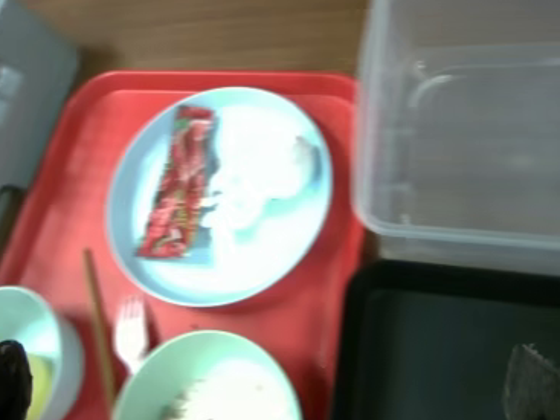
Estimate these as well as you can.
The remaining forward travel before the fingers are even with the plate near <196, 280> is twenty-four centimetres.
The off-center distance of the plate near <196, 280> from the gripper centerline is six centimetres left.
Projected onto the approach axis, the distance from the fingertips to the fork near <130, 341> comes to twenty-one centimetres.
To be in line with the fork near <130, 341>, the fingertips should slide ten centimetres left.
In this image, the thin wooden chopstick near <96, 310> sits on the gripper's left.
